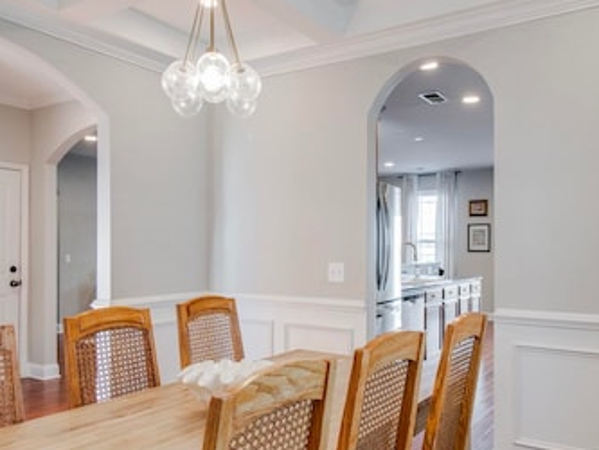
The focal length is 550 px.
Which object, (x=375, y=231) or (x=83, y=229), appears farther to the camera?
(x=83, y=229)

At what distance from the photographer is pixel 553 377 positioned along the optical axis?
2.81m

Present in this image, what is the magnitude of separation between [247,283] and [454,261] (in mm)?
6496

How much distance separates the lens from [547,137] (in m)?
2.87

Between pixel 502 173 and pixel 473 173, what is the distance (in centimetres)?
686

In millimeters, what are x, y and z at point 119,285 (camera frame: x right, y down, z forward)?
(-1151, 394, 3606)

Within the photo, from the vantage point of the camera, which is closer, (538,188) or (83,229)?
(538,188)

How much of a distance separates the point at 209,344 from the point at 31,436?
3.37ft

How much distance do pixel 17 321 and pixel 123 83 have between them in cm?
291

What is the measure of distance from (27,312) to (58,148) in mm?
1581

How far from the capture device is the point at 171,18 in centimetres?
363

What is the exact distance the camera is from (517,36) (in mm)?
2984

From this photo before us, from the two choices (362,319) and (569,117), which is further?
(362,319)

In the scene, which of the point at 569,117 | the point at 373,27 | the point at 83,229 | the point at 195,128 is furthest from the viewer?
the point at 83,229

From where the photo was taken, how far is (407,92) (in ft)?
16.3

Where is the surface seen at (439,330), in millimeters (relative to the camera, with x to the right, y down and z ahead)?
(1520, 1139, 5824)

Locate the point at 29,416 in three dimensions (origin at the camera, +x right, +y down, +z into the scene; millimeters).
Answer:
(-1994, 1428, 4138)

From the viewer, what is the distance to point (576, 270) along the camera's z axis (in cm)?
276

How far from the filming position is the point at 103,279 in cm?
358

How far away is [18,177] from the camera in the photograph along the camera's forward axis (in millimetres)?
5393

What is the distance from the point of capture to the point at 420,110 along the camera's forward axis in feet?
18.5

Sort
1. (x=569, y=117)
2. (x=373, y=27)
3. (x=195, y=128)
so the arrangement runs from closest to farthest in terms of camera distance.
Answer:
(x=569, y=117) < (x=373, y=27) < (x=195, y=128)

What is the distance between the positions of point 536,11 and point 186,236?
2644 millimetres
